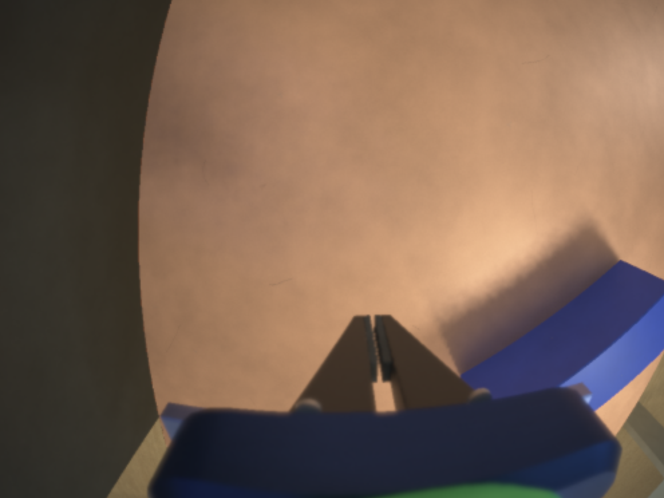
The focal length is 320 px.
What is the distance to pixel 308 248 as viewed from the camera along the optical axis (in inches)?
7.38

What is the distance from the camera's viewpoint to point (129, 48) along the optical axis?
329mm

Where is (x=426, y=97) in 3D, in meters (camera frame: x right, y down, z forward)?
(0.053, -0.085, 0.161)

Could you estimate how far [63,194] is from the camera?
28.9 cm

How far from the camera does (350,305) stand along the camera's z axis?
7.70 inches

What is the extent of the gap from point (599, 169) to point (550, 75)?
0.07 metres

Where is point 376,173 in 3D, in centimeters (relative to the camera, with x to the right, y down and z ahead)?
(2.5, -4.2, 17.4)

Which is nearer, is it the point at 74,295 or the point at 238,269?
the point at 238,269

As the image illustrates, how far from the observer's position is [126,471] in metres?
1.62

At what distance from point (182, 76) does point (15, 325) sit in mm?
324

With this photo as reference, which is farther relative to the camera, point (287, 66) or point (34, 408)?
point (34, 408)

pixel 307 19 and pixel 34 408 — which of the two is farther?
pixel 34 408

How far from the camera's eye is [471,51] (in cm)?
15.2

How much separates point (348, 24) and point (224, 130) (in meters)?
0.10

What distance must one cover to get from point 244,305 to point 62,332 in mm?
321

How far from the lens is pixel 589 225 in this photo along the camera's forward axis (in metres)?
0.17

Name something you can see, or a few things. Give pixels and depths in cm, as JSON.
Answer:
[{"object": "block", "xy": [588, 340], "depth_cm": 15.0}]

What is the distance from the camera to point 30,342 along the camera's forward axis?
0.25 metres
